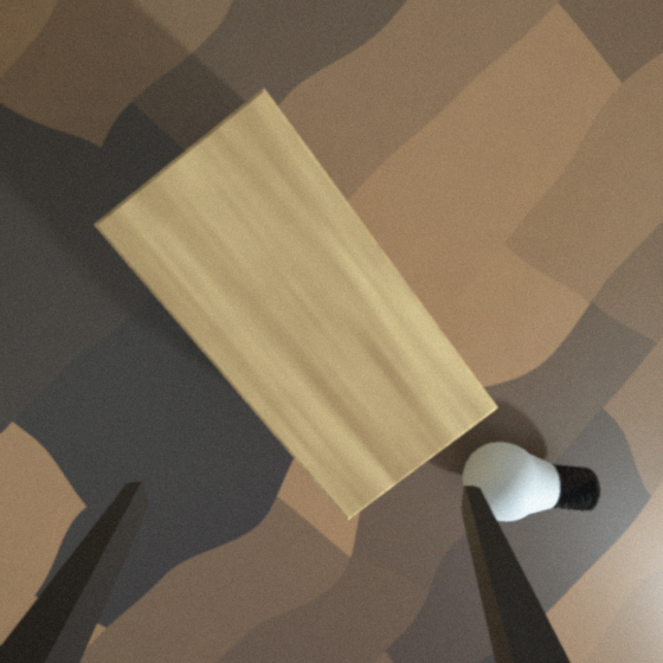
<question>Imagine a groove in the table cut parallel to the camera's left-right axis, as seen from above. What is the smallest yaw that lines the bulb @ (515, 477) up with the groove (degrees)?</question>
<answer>8</answer>
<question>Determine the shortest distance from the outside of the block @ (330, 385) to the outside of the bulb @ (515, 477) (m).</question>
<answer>0.029</answer>
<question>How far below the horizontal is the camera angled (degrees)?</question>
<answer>78</answer>
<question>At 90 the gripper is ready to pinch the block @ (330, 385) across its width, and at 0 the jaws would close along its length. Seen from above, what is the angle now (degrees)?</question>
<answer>53</answer>
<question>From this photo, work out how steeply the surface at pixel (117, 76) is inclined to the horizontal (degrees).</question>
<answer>0</answer>
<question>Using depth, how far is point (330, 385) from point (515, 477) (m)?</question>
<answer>0.083</answer>
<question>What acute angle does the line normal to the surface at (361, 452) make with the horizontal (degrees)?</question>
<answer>90</answer>
